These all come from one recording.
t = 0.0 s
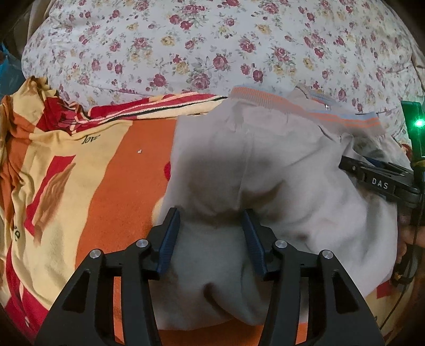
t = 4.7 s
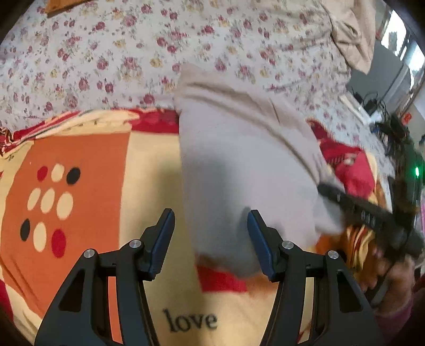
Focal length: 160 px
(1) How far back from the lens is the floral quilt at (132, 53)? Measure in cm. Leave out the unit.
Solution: 24.0
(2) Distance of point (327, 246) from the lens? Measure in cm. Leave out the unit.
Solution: 19.2
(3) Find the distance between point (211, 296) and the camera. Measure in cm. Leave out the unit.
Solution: 13.4
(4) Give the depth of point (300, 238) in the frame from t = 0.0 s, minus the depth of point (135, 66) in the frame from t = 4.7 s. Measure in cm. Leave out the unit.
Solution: -14.7
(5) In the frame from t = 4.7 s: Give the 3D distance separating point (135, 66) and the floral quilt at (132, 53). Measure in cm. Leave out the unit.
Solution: 3.1
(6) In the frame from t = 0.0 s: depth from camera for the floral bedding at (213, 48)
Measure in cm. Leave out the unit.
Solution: 21.8
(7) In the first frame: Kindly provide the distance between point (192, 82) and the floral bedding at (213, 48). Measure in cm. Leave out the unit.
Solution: 7.4
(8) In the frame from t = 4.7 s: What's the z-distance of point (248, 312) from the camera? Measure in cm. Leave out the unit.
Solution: 12.9
